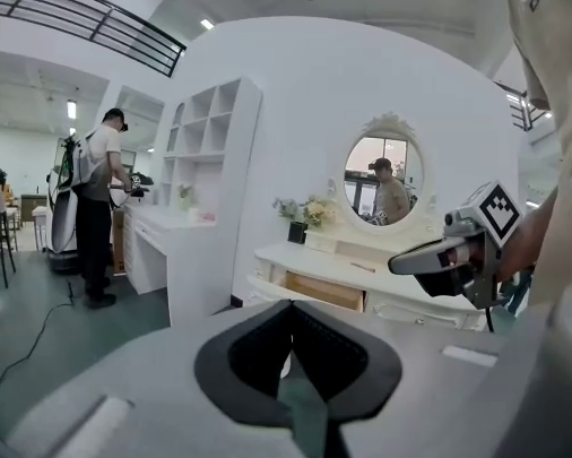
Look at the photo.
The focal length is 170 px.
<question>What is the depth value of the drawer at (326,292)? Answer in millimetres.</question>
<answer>approx. 734 millimetres</answer>
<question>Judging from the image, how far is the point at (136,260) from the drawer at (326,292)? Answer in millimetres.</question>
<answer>approx. 1631 millimetres</answer>
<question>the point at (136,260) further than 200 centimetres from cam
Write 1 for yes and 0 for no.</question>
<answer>0</answer>
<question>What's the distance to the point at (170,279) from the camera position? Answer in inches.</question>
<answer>approx. 38.3 inches</answer>
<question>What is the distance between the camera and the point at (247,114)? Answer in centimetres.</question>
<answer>approx. 120.1 centimetres</answer>
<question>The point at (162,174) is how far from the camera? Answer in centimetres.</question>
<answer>approx. 161.4 centimetres</answer>
